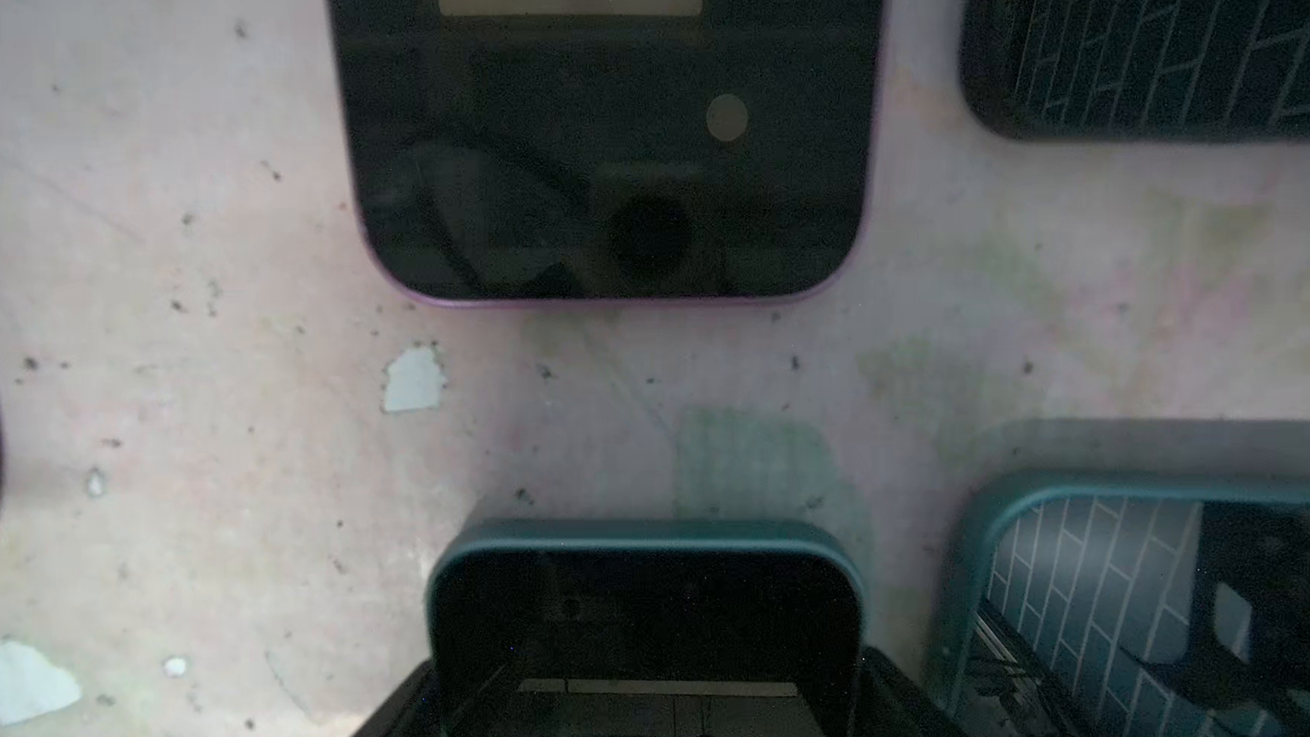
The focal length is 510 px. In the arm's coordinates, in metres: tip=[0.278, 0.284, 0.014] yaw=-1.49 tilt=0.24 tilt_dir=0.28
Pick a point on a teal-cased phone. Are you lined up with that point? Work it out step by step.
Teal-cased phone: pixel (645, 619)
Spot straight below the gripper: (638, 680)
Error right in the image: about 0.003 m
Error up in the image: about 0.019 m
Image right, in the arm's axes = (cos(yaw), sin(yaw)) = (cos(-1.49), sin(-1.49)) = (0.081, -0.997)
Image up, in the arm's axes = (-sin(yaw), cos(yaw)) = (0.997, 0.081)
Move = error right * image right + error up * image up = 0.003 * (0.081, -0.997) + 0.019 * (0.997, 0.081) = (0.019, -0.001) m
Goal = tip + move = (0.278, 0.284) + (0.019, -0.001) = (0.297, 0.283) m
Length of the move = sqrt(0.019^2 + (-0.001)^2) = 0.019 m
Lined up (within 0.02 m)? 0.019 < 0.02, so yes
